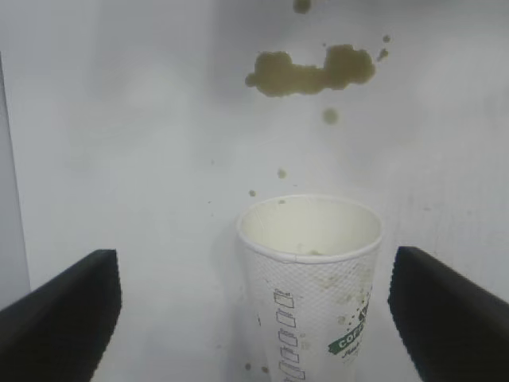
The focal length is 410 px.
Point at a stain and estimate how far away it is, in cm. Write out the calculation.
Location: (311, 72)
Edges: (247, 77), (374, 64)
Span in pixels = sqrt((374 - 247)^2 + (77 - 64)^2) = 128 px
Physical span: about 8.3 cm
Distance from the camera = focal length * physical span / span in pixels = 410 * 8.3 / 128 = 26.6 cm
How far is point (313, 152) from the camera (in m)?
0.28
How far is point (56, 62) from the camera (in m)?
0.33
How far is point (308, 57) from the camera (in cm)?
26.3
